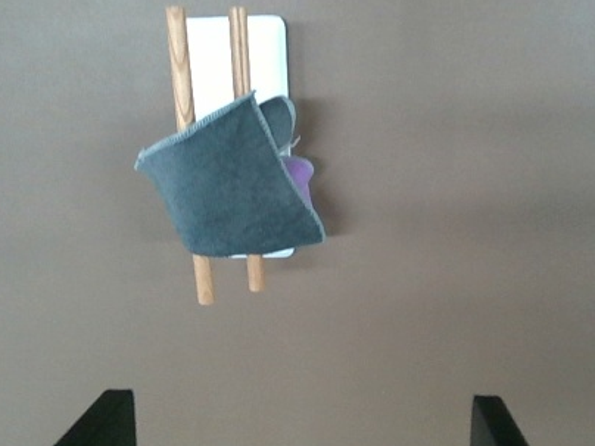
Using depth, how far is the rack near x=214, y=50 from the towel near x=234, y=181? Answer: 165 millimeters
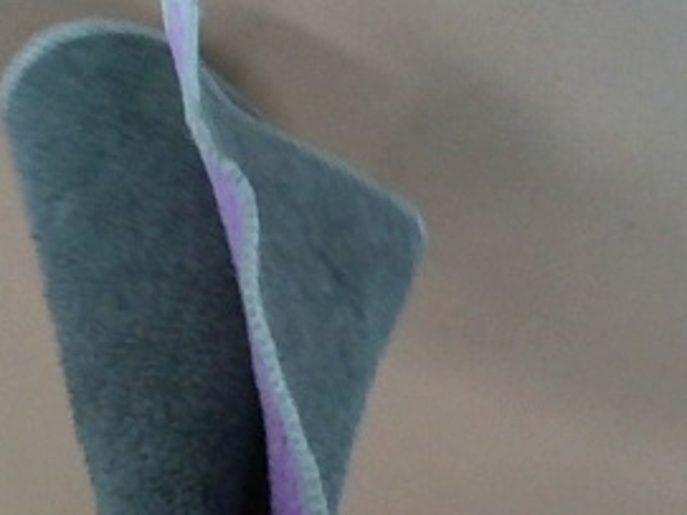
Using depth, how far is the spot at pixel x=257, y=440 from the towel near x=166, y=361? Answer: 25 millimeters
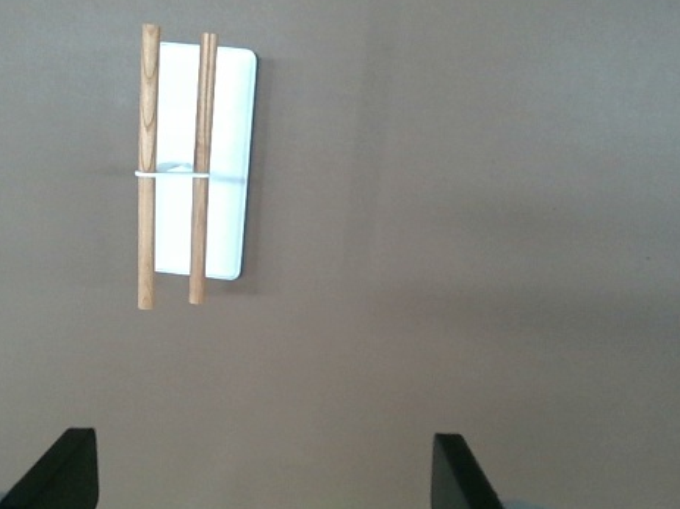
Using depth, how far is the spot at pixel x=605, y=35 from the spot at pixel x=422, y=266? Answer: 286 millimeters
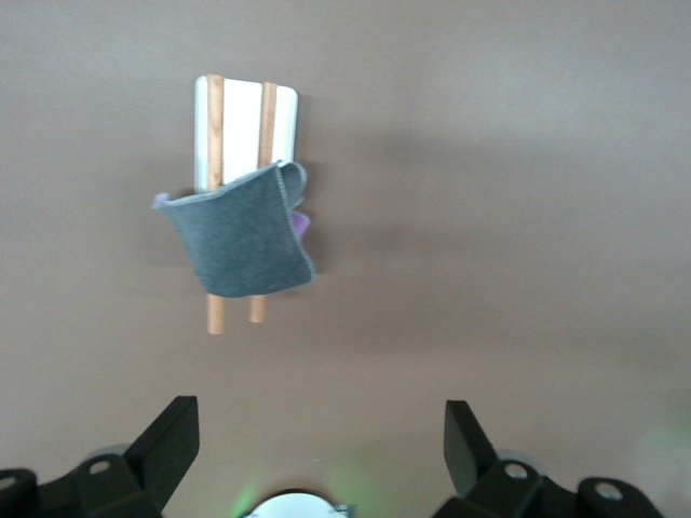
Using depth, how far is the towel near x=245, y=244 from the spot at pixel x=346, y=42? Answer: 250 millimeters
